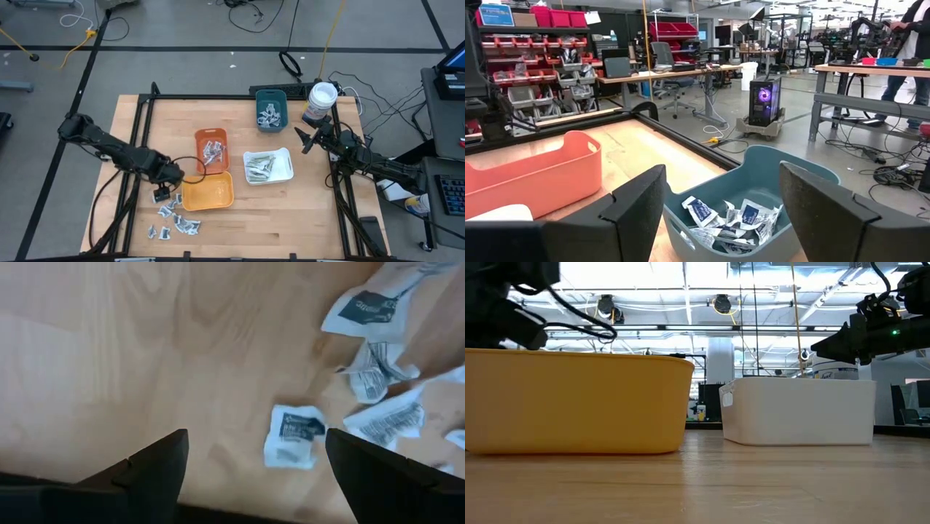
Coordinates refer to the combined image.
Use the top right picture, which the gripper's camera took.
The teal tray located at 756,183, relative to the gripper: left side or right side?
right

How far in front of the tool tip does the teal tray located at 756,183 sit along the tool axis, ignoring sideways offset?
approximately 23.6 centimeters

